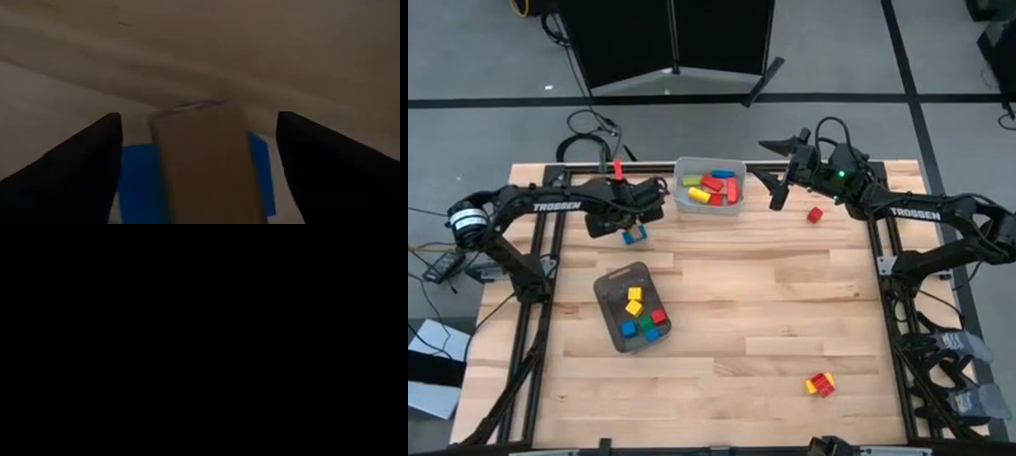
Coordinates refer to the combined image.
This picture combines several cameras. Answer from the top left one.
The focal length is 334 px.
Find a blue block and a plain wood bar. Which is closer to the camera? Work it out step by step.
Blue block: at (133, 189), depth: about 12.9 cm
Plain wood bar: at (205, 167), depth: about 8.8 cm
Compare the depths: 8.8 < 12.9
Closer: plain wood bar
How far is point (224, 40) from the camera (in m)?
0.160
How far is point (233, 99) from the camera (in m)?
0.160
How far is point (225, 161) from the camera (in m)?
0.087
